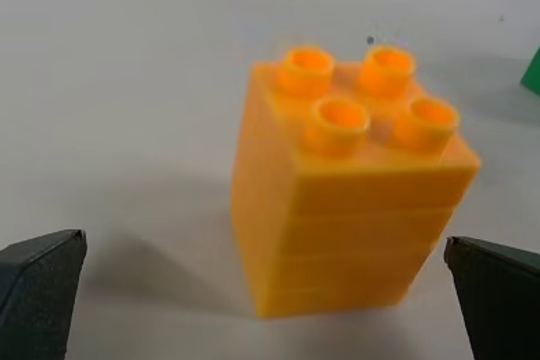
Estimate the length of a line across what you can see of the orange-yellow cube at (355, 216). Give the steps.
True size ≈ 4.9 cm
Opposite edges: (355, 63), (355, 307)
Size in the image = 307 − 63 = 244 px
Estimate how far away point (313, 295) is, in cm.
10.7
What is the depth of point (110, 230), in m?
0.12
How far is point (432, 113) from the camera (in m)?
0.10
